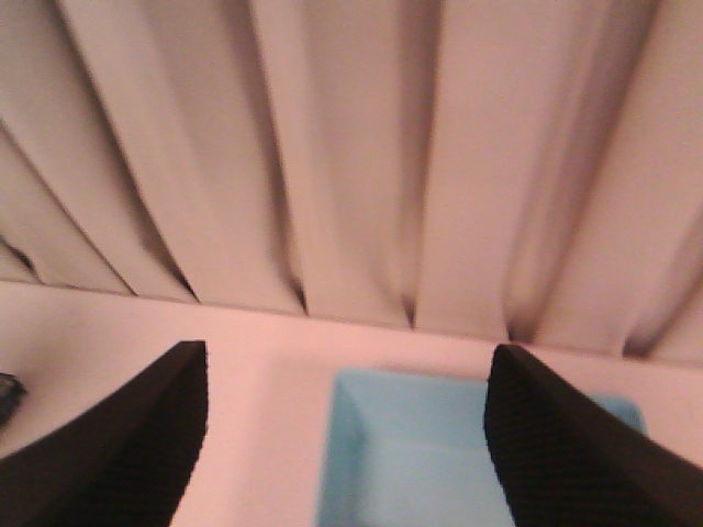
[INFO] the surface at (536, 373) or the surface at (466, 42) farther away: surface at (466, 42)
[INFO] the surface at (606, 300) to the surface at (575, 26) dist (inches): 10.1
[INFO] range the surface at (466, 42) to the surface at (71, 155) (inches): 12.8
[INFO] the surface at (102, 208) distance from lens (inches): 19.5
[INFO] sensor-to-surface at (188, 479) distance (inches): 3.7
